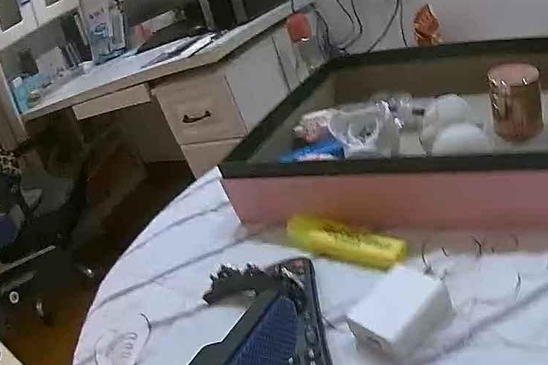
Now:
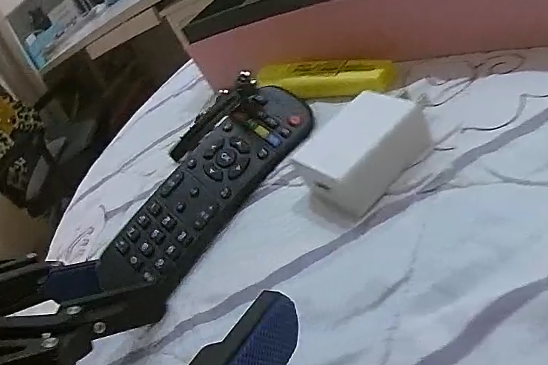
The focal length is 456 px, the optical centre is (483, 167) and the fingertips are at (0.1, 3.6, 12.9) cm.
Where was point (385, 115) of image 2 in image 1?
[418, 290]
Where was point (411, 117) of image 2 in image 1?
[438, 294]
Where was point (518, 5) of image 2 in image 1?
[515, 200]
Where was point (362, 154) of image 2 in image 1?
[405, 321]
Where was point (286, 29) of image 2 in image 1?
[312, 190]
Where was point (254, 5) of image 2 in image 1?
[284, 164]
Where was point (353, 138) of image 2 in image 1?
[394, 306]
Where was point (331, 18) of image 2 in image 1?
[354, 189]
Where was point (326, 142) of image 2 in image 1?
[372, 307]
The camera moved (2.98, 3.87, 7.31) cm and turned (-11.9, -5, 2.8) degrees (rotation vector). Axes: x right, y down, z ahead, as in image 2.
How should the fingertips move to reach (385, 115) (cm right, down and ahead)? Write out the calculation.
In image 1: (418, 290)
Lens distortion: small
With the camera's turn undone = (418, 290) rotated by (11.9, 5, -2.8) degrees = (463, 194)
Parallax in y = 194 − 115 = 79 px
Pixels from centre = 194 − 167 = 27 px
Depth = (focal length × move down − pixels from centre × move ahead) / parallax = (456 × 3.87 − 27 × 7.31) / 79 = (1764.72 − 197.37) / 79 = 1567.35 / 79 = 19.8 cm
Right of the camera = (x − centre x) × depth / focal length = (385 − 483) × 19.8 / 456 = -4.3 cm
Down from the camera = (y − centre y) × depth / focal length = (115 − 167) × 19.8 / 456 = -2.3 cm
Offset = (right, down, depth) − fingertips = (-4.3, -2.3, 19.8) − (0.1, 3.6, 12.9) = (-4.4, -5.9, 6.9) cm
If I closed now, would that point be between the fingertips? no
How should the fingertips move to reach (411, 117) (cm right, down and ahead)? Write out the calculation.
In image 1: (438, 294)
Lens distortion: small
With the camera's turn undone = (438, 294) rotated by (11.9, 5, -2.8) degrees = (483, 197)
Parallax in y = 197 − 117 = 80 px
Pixels from centre = 197 − 167 = 30 px
Depth = (focal length × move down − pixels from centre × move ahead) / parallax = (456 × 3.87 − 30 × 7.31) / 80 = (1764.72 − 219.3) / 80 = 1545.42 / 80 = 19.3 cm
Right of the camera = (x − centre x) × depth / focal length = (411 − 483) × 19.3 / 456 = -3.0 cm
Down from the camera = (y − centre y) × depth / focal length = (117 − 167) × 19.3 / 456 = -2.1 cm
Offset = (right, down, depth) − fingertips = (-3.0, -2.1, 19.3) − (0.1, 3.6, 12.9) = (-3.1, -5.7, 6.4) cm
If I closed now, would that point be between the fingertips? no
